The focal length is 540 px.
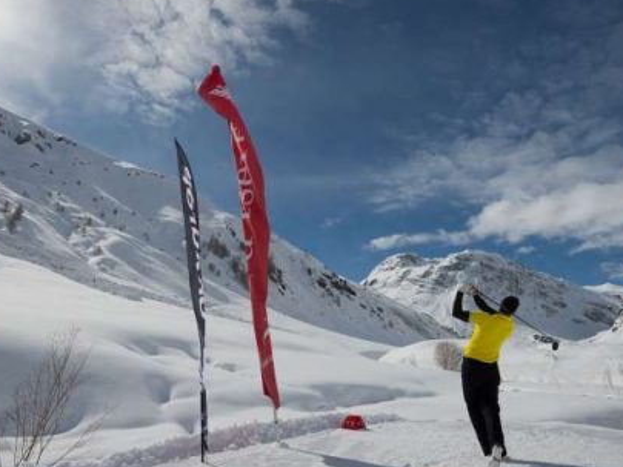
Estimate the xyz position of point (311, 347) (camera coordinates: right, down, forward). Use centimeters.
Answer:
(0, 544, 2583)

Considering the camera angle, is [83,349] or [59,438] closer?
[59,438]

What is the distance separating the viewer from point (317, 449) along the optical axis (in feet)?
22.4

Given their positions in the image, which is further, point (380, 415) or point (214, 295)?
point (214, 295)

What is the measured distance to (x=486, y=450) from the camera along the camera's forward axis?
6041 millimetres

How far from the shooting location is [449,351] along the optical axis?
31467mm

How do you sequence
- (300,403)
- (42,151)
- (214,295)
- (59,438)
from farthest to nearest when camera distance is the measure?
(42,151) > (214,295) > (300,403) > (59,438)

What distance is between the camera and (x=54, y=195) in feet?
173

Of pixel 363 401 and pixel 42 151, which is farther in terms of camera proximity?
pixel 42 151

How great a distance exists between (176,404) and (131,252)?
3809 cm

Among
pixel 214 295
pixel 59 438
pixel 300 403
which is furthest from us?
pixel 214 295

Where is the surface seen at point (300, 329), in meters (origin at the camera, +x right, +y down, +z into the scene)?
(-0.85, 7.60, 42.98)

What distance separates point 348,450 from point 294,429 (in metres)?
1.75

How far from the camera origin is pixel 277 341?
2496 centimetres

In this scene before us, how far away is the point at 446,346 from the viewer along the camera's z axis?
31934mm

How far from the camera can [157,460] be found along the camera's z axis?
6227 mm

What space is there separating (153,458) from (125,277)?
3706 cm

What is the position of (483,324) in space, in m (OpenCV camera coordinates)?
(1.99, 1.06, 6.28)

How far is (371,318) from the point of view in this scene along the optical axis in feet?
240

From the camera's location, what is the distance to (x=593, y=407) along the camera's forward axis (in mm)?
14685

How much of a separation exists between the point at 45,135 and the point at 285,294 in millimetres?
35996

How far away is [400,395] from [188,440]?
11.7 m

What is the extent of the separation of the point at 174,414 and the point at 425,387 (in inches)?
422
